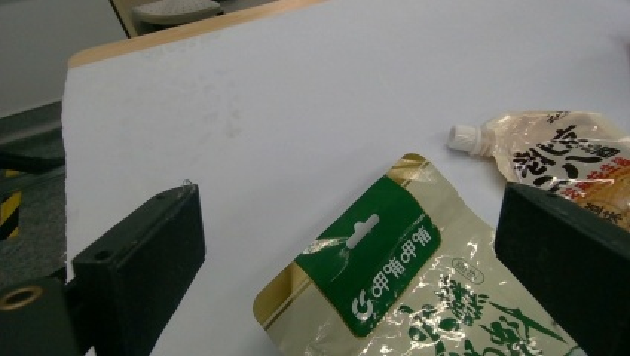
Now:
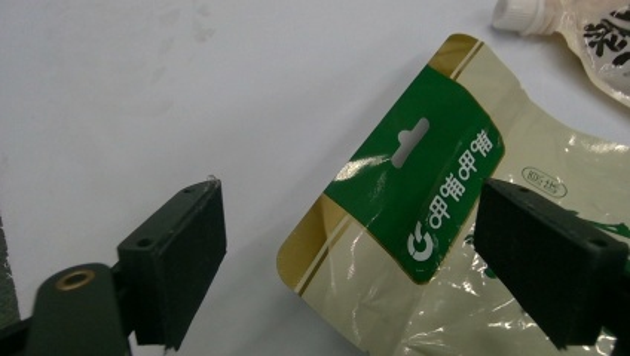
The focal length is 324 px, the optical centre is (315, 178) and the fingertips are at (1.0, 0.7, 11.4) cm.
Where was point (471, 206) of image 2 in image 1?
[408, 283]
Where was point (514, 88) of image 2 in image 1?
[452, 196]
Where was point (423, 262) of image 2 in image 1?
[363, 321]
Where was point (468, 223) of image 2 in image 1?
[404, 295]
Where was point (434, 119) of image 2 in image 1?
[383, 215]
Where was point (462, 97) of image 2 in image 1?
[408, 200]
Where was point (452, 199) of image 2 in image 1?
[393, 276]
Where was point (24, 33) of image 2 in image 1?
[107, 120]
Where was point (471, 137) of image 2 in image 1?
[413, 230]
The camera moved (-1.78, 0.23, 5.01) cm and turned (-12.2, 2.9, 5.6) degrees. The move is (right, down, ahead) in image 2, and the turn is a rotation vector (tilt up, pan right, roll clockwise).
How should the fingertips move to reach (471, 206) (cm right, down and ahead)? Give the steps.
Same point in image 1: (408, 283)
Lens distortion: small
With the camera's turn undone = (408, 283) rotated by (12.2, -2.9, -5.6) degrees = (393, 202)
Shift in x = 393 − 471 = -78 px
Pixels from centre = 393 − 315 = 78 px
Depth = (focal length × move right − pixels from centre × move ahead) / shift = (324 × (-1.78) − 78 × 5.01) / (-78) = (-576.72 − 390.78) / (-78) = -967.5 / (-78) = 12.4 cm
Right of the camera = (x − centre x) × depth / focal length = (471 − 315) × 12.4 / 324 = 6.0 cm
Down from the camera = (y − centre y) × depth / focal length = (206 − 178) × 12.4 / 324 = 1.1 cm
Offset = (right, down, depth) − fingertips = (6.0, 1.1, 12.4) − (1.0, 0.7, 11.4) = (5.0, 0.4, 1.0) cm
Would the fingertips close on that exact spot? no
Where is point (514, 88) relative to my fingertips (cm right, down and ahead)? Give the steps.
Same point in image 1: (452, 196)
Lens distortion: small
With the camera's turn undone = (452, 196) rotated by (12.2, -2.9, -5.6) degrees = (433, 114)
Shift in x = 433 − 514 = -81 px
Pixels from centre = 433 − 315 = 118 px
Depth = (focal length × move right − pixels from centre × move ahead) / shift = (324 × (-1.78) − 118 × 5.01) / (-81) = (-576.72 − 591.18) / (-81) = -1167.9 / (-81) = 14.4 cm
Right of the camera ≈ 9.0 cm
Down from the camera ≈ -4.0 cm
Offset = (right, down, depth) − fingertips = (9.0, -4.0, 14.4) − (1.0, 0.7, 11.4) = (8.0, -4.7, 3.0) cm
Would the fingertips close on that exact spot? no
